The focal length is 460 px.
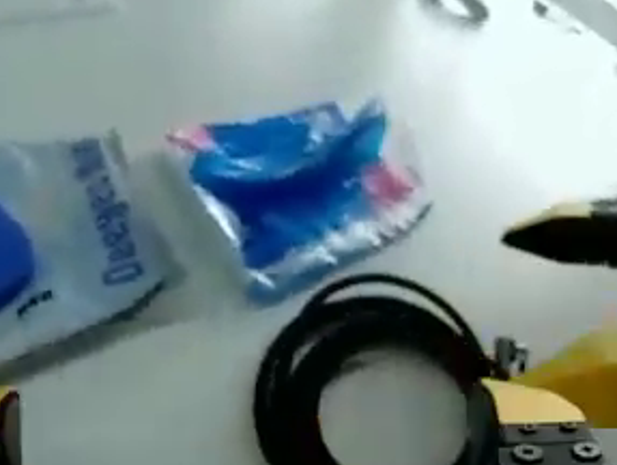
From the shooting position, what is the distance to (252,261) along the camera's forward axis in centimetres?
19.7

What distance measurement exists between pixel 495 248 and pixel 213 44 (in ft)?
0.87

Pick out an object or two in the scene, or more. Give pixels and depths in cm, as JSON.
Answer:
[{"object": "white worktop", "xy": [39, 37], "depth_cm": 28.9}]

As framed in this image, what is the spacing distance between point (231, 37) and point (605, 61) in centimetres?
106.1

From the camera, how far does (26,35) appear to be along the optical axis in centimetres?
28.7

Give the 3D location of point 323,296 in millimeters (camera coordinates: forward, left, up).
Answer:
(202, -7, -28)

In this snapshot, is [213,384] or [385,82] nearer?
[213,384]

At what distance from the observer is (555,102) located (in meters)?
0.51

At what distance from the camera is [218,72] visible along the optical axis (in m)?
0.32

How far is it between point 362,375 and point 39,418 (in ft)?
0.42

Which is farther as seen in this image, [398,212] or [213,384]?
[398,212]

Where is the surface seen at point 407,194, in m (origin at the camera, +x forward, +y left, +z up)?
(0.267, -0.059, 0.022)

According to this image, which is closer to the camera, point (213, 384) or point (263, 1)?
point (213, 384)

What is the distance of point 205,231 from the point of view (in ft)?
0.70

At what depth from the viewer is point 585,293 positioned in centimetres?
27.0

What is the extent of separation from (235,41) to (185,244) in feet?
0.74

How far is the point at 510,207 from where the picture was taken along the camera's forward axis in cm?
30.7

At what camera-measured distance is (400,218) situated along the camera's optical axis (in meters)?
0.25
